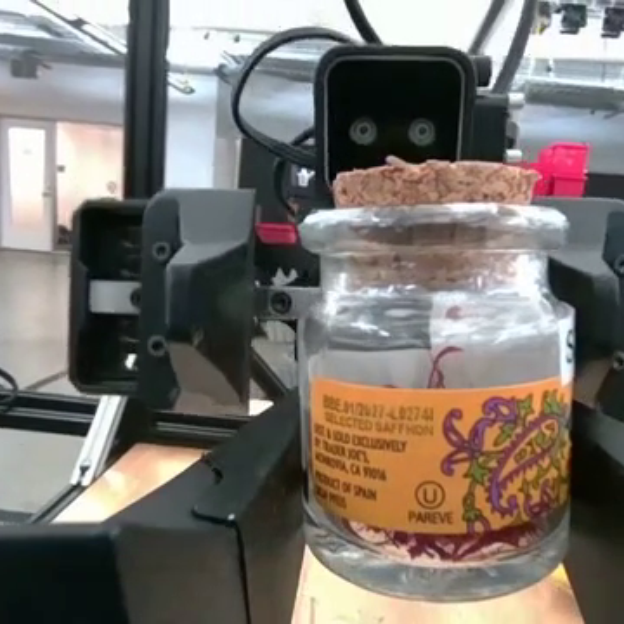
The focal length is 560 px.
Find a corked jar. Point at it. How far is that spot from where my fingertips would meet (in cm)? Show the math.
Where the fingertips would meet: pixel (422, 409), depth ≈ 10.9 cm
Corked jar: pixel (435, 335), depth ≈ 7.5 cm
Forward = object depth − fingertip depth = 7.5 − 10.9 = -3.4 cm
Right of the fingertips ≈ -0.1 cm
Down from the fingertips ≈ -1.6 cm
Distance = √(forward² + right² + down²) = √((-3.4)² + (-0.1)² + (-1.6)²) = 3.8 cm
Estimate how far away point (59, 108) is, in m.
4.827
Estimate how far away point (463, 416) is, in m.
0.073
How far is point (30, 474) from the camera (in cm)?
233.9
